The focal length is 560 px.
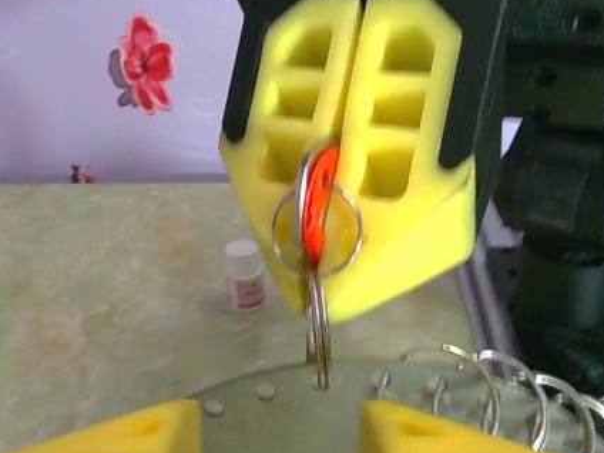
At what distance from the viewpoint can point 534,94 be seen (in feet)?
0.49

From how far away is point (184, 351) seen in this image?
0.40 metres

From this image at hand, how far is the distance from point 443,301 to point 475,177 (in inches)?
13.88

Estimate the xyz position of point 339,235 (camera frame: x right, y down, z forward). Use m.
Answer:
(0.007, 0.002, 0.107)

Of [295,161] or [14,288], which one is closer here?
[295,161]

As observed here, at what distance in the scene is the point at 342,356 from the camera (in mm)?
389

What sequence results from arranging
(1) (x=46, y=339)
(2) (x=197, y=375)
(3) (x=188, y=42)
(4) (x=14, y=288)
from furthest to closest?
(3) (x=188, y=42) → (4) (x=14, y=288) → (1) (x=46, y=339) → (2) (x=197, y=375)

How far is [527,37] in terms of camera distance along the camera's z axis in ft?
0.45

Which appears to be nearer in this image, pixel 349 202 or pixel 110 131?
pixel 349 202

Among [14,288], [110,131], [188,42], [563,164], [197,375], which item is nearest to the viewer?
[563,164]

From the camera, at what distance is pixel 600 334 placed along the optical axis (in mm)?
367

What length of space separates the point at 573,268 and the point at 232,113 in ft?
0.96

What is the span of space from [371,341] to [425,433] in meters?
0.33

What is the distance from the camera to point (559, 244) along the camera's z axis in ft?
1.11

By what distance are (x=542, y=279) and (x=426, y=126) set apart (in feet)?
0.96

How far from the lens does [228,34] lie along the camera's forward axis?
65.6 cm

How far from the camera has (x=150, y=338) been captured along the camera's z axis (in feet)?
1.36

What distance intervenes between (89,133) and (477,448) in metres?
0.74

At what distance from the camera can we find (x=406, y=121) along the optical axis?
109 mm

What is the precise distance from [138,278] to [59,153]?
354mm

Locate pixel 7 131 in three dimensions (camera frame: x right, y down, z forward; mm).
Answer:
(-405, -130, 744)

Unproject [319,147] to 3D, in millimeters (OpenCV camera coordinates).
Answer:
(3, -15, 109)

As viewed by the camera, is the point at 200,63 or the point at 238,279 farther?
the point at 200,63
